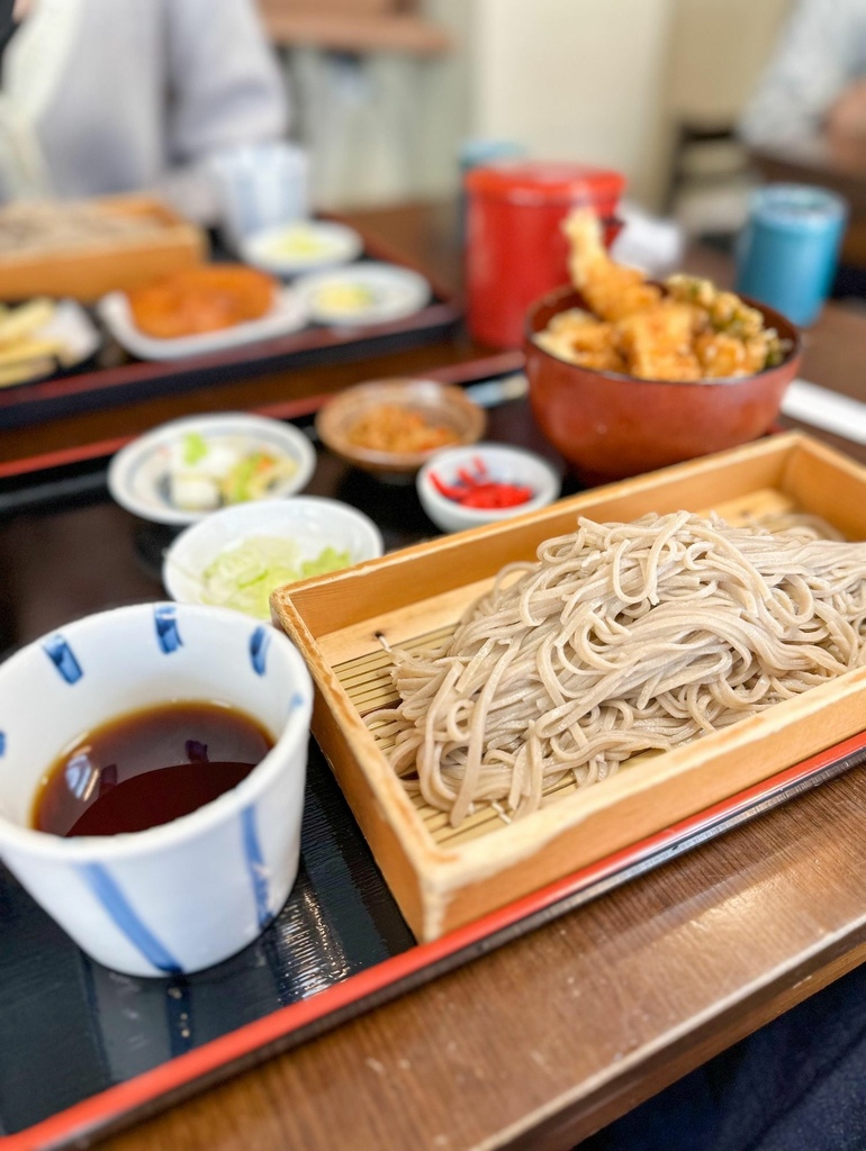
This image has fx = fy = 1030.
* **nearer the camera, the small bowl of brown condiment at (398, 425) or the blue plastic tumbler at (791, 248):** The small bowl of brown condiment
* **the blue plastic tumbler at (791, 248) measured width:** 8 centimetres
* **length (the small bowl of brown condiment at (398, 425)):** 9 centimetres
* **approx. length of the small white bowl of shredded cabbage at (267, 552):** 9 centimetres
